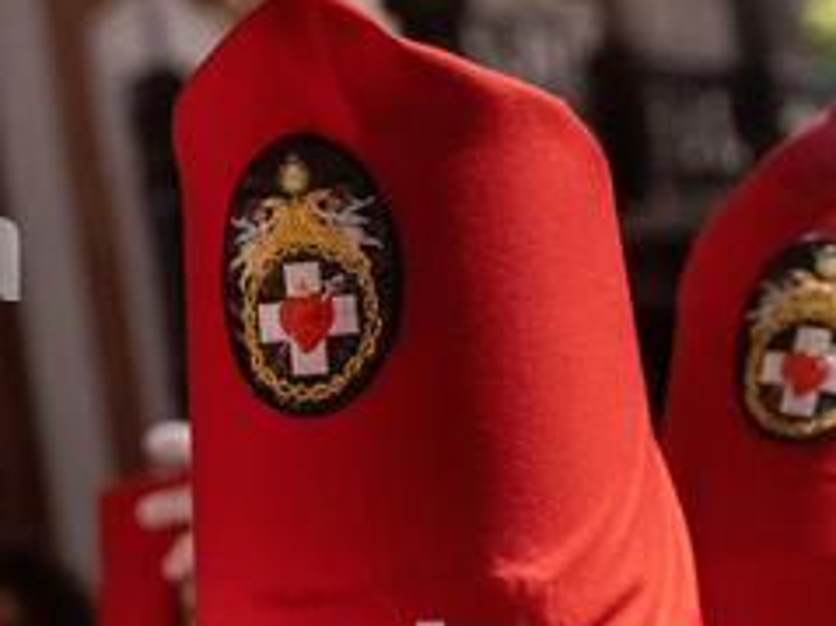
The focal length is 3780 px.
(1) Distance of the embroidered emblem badge located at [309, 278] from the lens in inches? Spell it out.
Solution: forty-two inches
(2) I'm wondering how far pixel [718, 582] is from the embroidered emblem badge located at [309, 278]. I need it in inches. Spell it out.
Solution: ten inches
(3) How far does pixel [764, 330] lie from the point of view of this shot in inches? Spell it out.
Solution: forty-eight inches
(4) Hey, which is nearer the camera, pixel [229, 452] or pixel [718, 582]?
Solution: pixel [229, 452]
(5) What's the z-distance of pixel [456, 313] from the camera in inches? Spell it out.
Solution: forty-two inches
